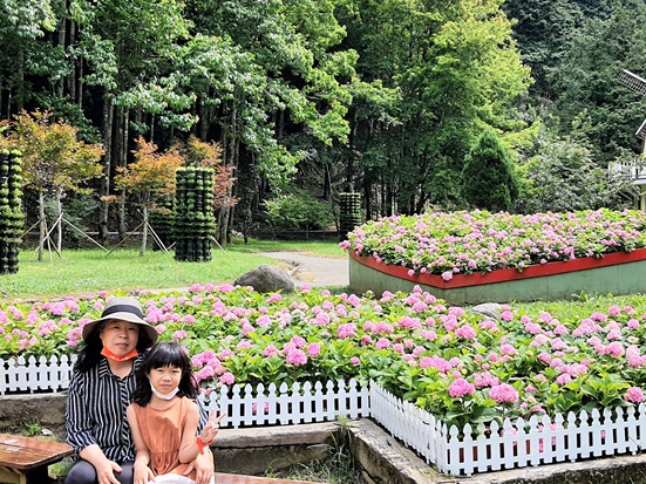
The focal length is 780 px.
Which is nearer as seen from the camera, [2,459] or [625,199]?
[2,459]

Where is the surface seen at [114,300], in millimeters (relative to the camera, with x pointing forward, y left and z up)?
(4589, 1183, -329)

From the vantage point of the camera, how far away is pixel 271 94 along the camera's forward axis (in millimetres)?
30869

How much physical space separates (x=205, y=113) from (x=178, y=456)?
31039 millimetres

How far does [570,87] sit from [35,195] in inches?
1269

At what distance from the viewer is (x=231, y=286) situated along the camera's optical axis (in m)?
10.8

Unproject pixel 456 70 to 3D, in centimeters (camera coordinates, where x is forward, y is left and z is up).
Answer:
(3400, -594, 761)

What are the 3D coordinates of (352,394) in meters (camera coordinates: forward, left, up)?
(5.41, -0.21, -1.04)

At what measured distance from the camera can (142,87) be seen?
27.2 meters

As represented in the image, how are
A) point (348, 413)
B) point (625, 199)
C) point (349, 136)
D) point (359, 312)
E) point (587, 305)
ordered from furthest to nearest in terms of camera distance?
point (349, 136) → point (625, 199) → point (587, 305) → point (359, 312) → point (348, 413)

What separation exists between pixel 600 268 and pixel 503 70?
24.5 metres

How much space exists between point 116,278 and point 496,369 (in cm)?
1303

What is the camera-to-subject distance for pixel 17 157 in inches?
691

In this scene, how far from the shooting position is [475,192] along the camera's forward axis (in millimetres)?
25010

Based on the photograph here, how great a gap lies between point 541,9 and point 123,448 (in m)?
55.4

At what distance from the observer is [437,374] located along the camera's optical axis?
198 inches

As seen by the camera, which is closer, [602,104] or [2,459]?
[2,459]

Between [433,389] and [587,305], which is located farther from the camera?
[587,305]

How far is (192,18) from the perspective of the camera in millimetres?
32776

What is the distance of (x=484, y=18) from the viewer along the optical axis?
3719 centimetres

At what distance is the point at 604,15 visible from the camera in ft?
194

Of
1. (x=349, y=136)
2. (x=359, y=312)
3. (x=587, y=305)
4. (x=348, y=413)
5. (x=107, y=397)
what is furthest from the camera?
(x=349, y=136)

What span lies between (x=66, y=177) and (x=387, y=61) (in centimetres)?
1879
